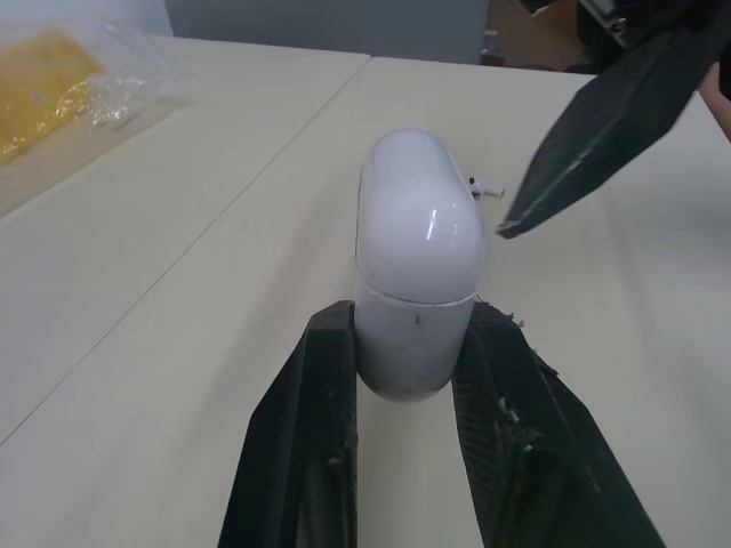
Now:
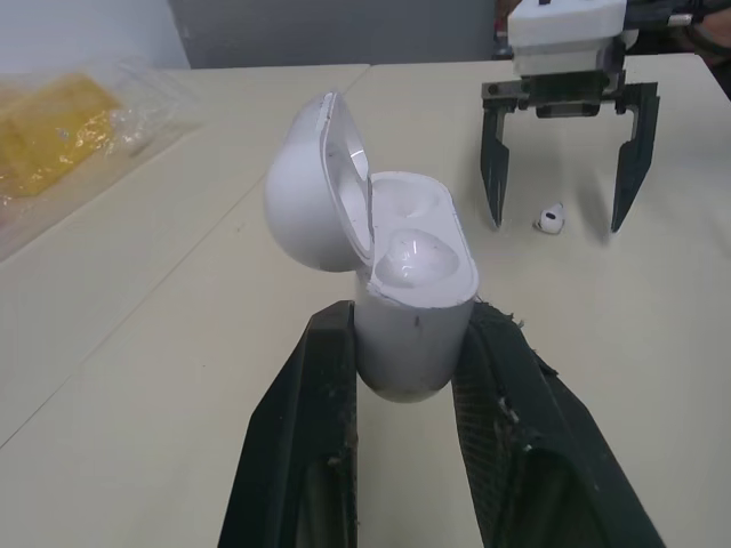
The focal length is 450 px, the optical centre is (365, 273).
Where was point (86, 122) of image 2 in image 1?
[68, 89]
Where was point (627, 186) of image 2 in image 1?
moved
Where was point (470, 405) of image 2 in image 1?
on the gripper
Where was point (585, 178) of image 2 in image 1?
hidden
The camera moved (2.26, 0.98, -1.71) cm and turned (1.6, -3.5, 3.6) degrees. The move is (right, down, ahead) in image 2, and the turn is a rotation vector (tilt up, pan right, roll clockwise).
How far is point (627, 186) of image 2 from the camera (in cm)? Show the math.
In image 1: it moved, so can't triangulate
Depth by eye ≈ 24.8 cm
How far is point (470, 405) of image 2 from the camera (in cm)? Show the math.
In image 1: it moves with the camera, so can't triangulate
Depth by eye ≈ 7.4 cm
